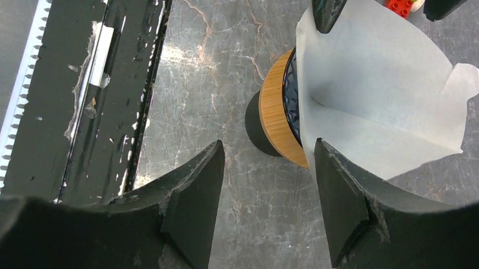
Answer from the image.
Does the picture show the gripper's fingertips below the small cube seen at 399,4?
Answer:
yes
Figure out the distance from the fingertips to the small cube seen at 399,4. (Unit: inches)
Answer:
approx. 13.1 inches
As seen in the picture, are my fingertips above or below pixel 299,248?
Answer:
above
